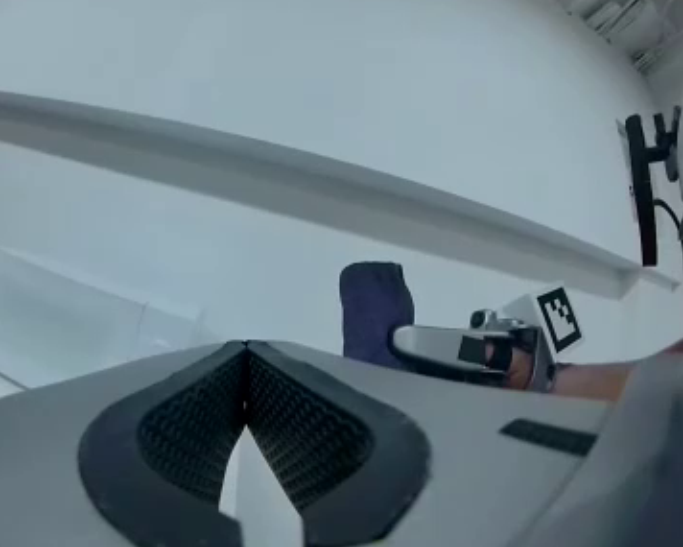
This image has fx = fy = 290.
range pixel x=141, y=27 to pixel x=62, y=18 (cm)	41
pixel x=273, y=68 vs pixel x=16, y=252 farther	pixel x=273, y=68
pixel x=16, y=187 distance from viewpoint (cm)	58
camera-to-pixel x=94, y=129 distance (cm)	68
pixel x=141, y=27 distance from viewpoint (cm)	59
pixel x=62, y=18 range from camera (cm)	47
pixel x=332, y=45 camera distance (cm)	80
